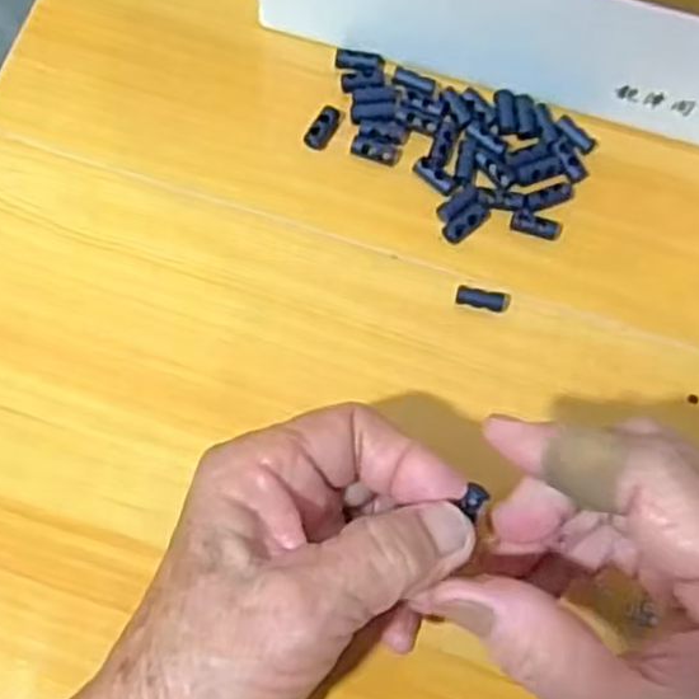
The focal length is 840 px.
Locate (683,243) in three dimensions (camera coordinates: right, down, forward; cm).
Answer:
(13.6, -4.3, 35.5)

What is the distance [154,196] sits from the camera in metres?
0.345

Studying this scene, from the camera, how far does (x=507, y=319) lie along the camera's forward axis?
33.5 cm

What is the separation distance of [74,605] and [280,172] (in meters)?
0.189

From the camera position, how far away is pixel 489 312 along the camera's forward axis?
33.5cm

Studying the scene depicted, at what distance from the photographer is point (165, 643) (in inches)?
8.64

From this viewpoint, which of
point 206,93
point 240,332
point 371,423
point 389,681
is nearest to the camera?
point 371,423

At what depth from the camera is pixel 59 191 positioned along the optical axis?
13.45 inches

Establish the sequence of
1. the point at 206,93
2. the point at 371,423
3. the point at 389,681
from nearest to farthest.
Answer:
the point at 371,423, the point at 389,681, the point at 206,93

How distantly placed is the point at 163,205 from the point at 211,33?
0.084 meters

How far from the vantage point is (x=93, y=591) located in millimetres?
297

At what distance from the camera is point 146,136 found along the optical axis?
0.353m

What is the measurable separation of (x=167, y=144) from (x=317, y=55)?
7.5 cm

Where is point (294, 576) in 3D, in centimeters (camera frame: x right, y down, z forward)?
(-1.5, 6.0, 21.8)

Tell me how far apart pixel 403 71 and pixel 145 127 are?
0.112 meters

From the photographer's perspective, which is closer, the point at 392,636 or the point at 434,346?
the point at 392,636

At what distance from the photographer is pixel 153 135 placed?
13.92 inches

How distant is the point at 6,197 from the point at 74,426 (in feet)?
0.335

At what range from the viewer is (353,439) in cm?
25.9

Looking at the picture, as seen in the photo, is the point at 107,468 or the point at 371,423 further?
the point at 107,468

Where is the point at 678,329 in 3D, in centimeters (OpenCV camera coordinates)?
(12.9, -0.7, 34.0)

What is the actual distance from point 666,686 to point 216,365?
189 mm

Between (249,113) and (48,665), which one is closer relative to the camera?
(48,665)
